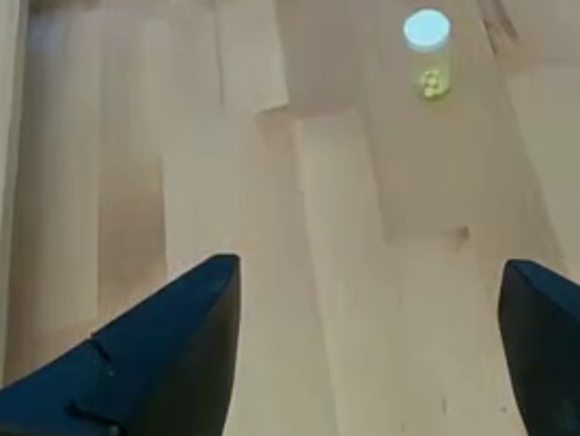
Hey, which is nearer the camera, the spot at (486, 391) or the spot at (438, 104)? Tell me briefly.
Going with the spot at (486, 391).

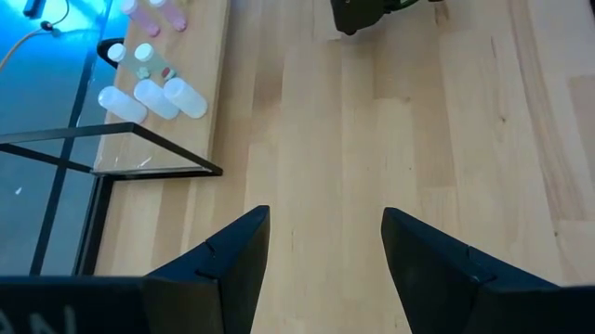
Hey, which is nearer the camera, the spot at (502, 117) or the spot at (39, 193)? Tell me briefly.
Going with the spot at (502, 117).

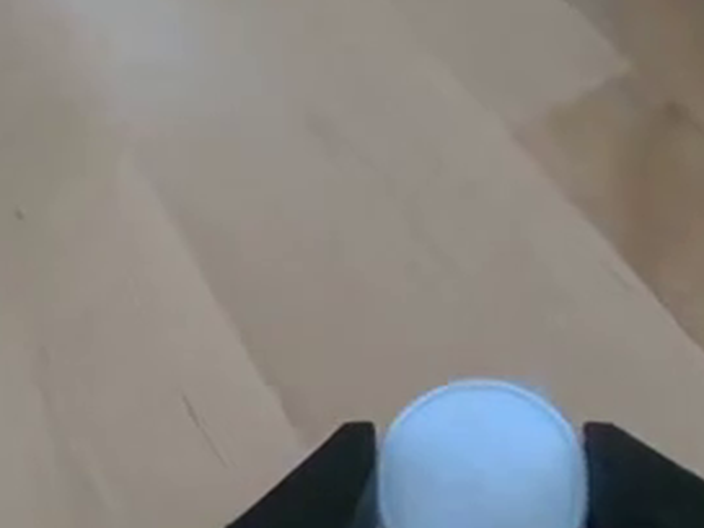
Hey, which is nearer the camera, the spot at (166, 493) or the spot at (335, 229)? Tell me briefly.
Going with the spot at (166, 493).

